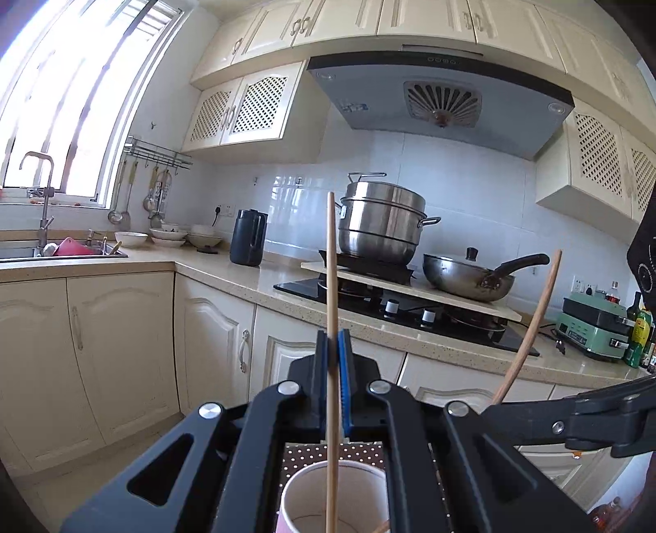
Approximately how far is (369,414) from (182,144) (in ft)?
5.293

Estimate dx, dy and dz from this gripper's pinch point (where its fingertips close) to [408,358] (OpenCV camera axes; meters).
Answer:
(0.175, 0.153, 0.389)

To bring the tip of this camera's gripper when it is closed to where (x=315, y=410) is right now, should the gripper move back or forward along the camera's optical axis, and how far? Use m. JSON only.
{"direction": "back", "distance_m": 0.058}

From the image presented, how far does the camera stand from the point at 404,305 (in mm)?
702

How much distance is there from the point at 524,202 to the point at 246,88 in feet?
4.732

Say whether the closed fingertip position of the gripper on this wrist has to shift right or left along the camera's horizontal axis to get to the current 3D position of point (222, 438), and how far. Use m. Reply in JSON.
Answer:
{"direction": "left", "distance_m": 0.031}

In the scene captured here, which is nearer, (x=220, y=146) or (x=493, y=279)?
(x=493, y=279)

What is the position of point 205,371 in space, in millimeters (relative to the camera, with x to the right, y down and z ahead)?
(-449, 351, 778)

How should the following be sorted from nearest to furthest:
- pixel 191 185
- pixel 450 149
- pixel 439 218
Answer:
pixel 439 218
pixel 450 149
pixel 191 185

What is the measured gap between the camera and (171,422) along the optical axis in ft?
2.721

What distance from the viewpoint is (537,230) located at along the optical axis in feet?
2.691

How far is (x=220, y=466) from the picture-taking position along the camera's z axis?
5.0 centimetres

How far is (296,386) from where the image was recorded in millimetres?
78

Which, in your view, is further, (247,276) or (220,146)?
(220,146)

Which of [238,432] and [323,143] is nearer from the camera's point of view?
[238,432]

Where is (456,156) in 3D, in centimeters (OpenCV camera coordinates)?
(56.6, -52.7, 94.2)

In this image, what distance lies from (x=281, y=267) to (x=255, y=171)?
62.7 centimetres

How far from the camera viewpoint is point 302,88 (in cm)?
90.7

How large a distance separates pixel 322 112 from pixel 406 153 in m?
0.485

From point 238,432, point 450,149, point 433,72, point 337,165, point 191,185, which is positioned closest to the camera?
point 238,432

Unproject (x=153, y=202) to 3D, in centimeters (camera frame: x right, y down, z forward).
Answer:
(-97.6, -39.8, 110.4)

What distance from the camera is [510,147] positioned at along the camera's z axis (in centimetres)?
78.6

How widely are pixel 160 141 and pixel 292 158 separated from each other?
0.783 metres

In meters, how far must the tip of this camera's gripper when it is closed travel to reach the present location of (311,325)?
0.485

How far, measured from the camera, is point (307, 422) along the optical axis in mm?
67

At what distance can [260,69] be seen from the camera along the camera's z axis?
3.068ft

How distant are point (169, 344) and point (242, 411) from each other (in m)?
0.983
